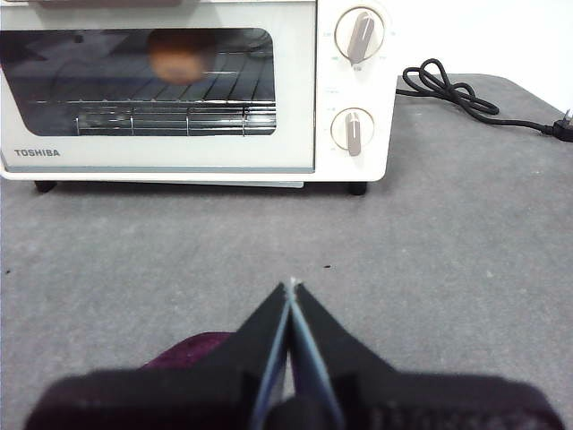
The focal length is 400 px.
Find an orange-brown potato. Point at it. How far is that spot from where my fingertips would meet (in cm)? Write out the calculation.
Where the fingertips would meet: at (293, 291), depth ≈ 13.4 cm
Orange-brown potato: at (182, 54), depth ≈ 31.7 cm
Forward = object depth - fingertip depth = 31.7 - 13.4 = 18.3 cm
Right of the fingertips ≈ -8.7 cm
Down from the fingertips ≈ -15.1 cm
Straight-line distance = √(forward² + right² + down²) = √(18.3² + (-8.7)² + (-15.1)²) = 25.3 cm
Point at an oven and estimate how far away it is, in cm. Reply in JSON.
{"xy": [174, 82], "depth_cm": 33.2}
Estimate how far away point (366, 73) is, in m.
0.315
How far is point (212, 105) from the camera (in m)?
0.341
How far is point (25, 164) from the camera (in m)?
0.372
